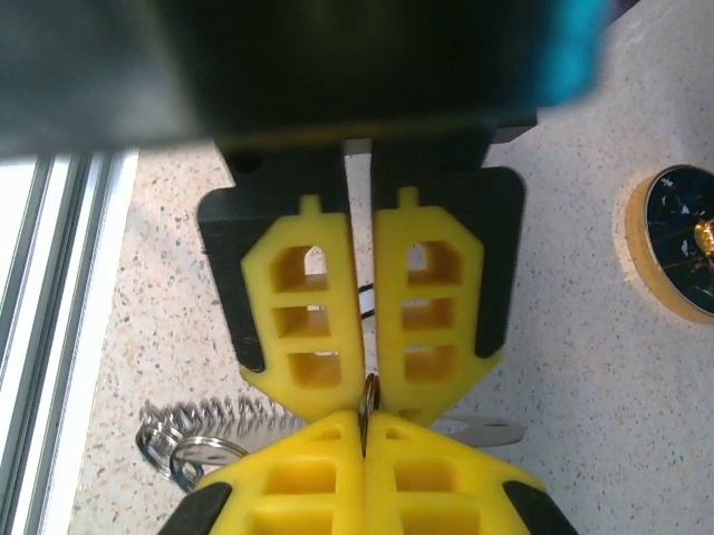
How much distance separates the camera from the point at <19, 320>, in inches? Tell me briefly. -> 10.0 in or so.
How much more depth does the point at <595, 103> have than the point at <108, 438>, in inches? Tell me briefly. -> Approximately 7.6 in.
Depth estimate for the point at <334, 233>, please. In inches, please. Tell me briefly. -> Maybe 3.1 in.
